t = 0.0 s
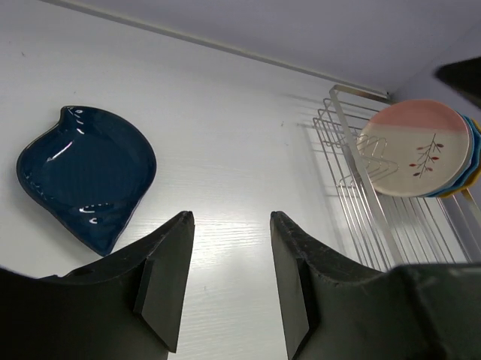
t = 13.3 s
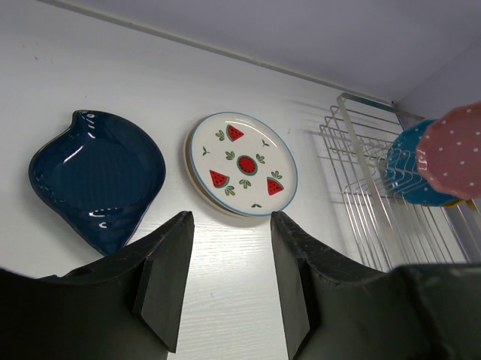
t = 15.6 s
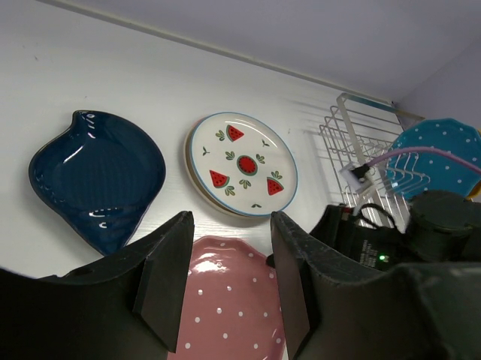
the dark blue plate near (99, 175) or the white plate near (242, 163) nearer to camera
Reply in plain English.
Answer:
Closer: the dark blue plate
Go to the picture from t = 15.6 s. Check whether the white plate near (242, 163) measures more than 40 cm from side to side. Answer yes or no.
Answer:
no
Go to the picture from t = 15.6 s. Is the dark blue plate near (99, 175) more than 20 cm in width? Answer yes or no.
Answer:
no
